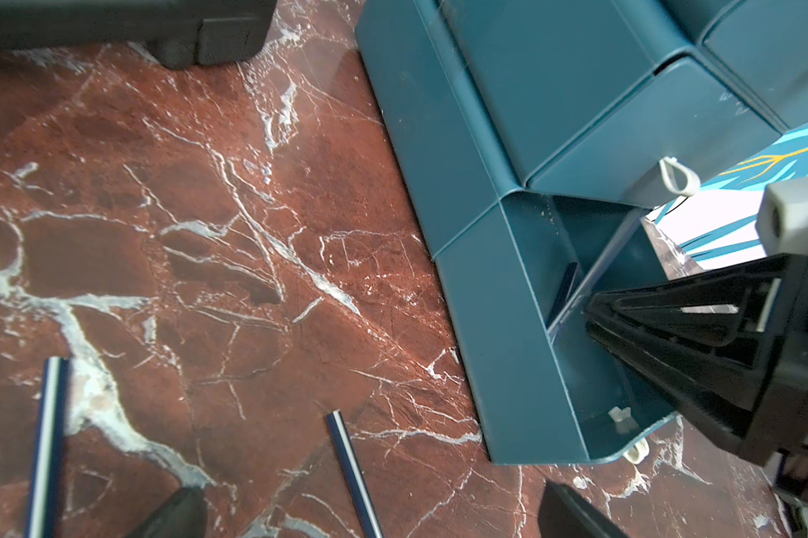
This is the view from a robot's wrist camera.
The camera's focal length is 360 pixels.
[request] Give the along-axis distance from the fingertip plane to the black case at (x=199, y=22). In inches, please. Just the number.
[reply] 6.2
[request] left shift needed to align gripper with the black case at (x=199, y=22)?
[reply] Yes.
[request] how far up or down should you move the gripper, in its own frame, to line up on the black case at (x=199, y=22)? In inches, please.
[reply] up by 4.9
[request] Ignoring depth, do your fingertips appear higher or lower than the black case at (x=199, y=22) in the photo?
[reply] Lower.
